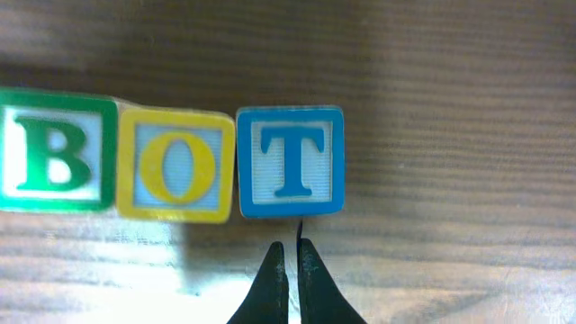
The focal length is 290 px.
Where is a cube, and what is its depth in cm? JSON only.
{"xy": [176, 143], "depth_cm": 7.6}
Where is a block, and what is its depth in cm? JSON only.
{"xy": [291, 136], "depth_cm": 8.0}
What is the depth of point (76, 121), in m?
0.073
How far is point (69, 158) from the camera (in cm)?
7.3
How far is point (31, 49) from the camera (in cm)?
9.6
